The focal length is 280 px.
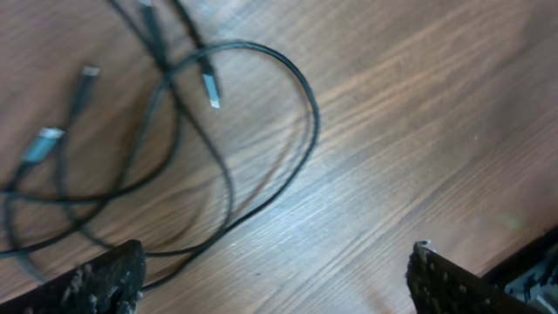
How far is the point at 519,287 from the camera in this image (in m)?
0.394

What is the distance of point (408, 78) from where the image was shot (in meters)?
0.267

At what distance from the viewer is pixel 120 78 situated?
0.205 metres

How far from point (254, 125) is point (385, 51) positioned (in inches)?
5.31

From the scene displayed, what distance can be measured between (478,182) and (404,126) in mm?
144

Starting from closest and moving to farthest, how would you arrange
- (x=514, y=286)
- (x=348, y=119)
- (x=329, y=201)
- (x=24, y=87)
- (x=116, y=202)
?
(x=24, y=87) → (x=116, y=202) → (x=348, y=119) → (x=329, y=201) → (x=514, y=286)

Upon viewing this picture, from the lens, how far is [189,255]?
0.890 feet

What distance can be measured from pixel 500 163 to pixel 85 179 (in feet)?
1.435

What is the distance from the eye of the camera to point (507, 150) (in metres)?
0.336

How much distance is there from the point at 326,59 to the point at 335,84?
23mm

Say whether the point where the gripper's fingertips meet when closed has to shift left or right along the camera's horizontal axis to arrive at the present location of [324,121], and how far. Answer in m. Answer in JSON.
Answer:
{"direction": "right", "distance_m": 0.042}

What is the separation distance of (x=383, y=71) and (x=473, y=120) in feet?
0.435

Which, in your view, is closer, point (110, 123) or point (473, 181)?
point (110, 123)

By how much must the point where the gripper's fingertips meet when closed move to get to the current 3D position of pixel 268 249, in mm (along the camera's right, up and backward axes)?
(-11, -62, -198)

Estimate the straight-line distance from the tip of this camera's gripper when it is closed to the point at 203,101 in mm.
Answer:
164

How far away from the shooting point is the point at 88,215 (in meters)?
0.232

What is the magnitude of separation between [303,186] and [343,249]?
0.101m

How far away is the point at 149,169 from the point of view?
0.233 meters

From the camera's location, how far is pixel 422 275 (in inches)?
3.41

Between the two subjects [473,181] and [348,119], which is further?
[473,181]

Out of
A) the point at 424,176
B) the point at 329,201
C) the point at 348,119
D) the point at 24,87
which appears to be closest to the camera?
the point at 24,87

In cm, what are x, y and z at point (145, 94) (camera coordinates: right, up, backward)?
(-10.2, 4.7, -21.3)

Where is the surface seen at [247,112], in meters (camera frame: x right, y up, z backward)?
(-0.028, 0.038, -0.238)

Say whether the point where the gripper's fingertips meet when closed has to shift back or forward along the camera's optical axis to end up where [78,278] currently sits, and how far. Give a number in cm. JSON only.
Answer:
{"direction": "back", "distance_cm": 3.0}

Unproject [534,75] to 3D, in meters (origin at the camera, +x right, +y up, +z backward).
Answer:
(0.279, 0.090, -0.306)

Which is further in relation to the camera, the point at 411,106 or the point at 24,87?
the point at 411,106

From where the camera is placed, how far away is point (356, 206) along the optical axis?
30.5cm
